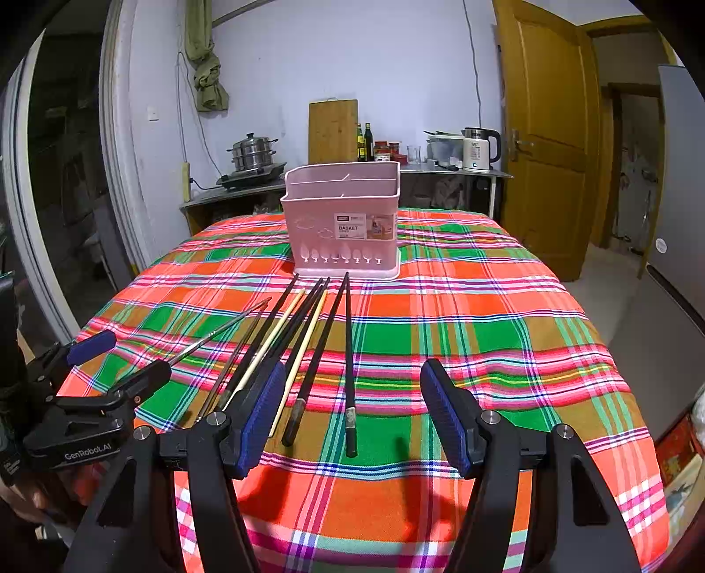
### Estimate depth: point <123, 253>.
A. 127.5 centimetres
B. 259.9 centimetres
A.

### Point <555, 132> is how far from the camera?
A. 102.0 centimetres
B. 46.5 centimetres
A.

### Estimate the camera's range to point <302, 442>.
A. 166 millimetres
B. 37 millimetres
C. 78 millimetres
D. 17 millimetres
A.

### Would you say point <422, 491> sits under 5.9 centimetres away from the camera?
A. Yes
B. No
B.

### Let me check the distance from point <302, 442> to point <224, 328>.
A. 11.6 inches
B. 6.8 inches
B.

